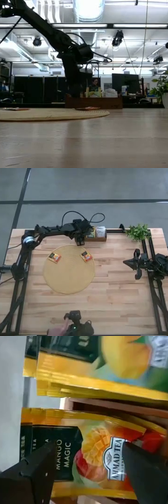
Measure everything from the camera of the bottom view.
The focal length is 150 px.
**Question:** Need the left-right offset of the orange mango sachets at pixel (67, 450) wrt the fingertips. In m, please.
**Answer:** 0.018 left

